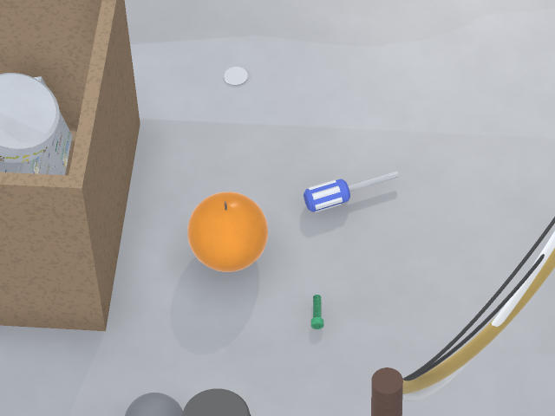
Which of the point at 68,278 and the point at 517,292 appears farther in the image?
the point at 68,278

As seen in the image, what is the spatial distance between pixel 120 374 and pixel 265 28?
459 mm

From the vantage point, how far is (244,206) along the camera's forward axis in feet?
6.746

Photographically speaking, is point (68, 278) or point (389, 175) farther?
point (389, 175)

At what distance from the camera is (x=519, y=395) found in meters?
1.996

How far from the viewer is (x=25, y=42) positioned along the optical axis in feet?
6.922

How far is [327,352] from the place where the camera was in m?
2.033

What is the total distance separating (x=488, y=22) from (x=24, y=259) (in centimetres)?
60.5

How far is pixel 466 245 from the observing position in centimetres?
210.5

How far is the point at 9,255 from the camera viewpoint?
1.971 m

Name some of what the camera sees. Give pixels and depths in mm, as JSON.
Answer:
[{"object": "coin", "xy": [235, 76], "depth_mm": 2247}]

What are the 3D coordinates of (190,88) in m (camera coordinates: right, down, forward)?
(-0.091, -0.124, 2.241)

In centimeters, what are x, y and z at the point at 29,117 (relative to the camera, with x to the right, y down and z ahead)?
(-23.5, -8.6, 204.4)

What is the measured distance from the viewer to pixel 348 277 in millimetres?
2085

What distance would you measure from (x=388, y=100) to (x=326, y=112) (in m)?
0.065

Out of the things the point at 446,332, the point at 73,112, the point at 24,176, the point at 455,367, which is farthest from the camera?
the point at 73,112

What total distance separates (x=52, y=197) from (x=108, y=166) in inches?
5.43

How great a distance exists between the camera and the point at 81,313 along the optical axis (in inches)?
80.13
